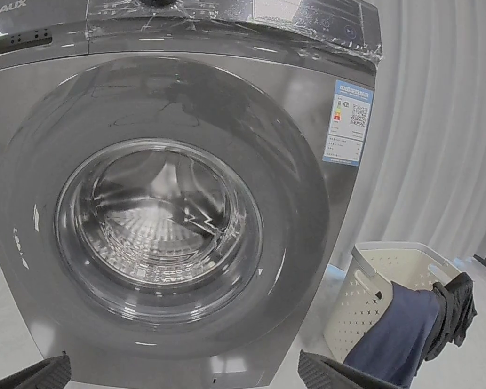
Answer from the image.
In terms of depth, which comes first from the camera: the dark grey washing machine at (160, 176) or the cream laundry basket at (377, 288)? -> The dark grey washing machine
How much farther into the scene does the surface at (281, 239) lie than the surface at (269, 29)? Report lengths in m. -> About 0.069 m
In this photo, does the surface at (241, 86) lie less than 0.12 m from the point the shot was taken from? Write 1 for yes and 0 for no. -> 0
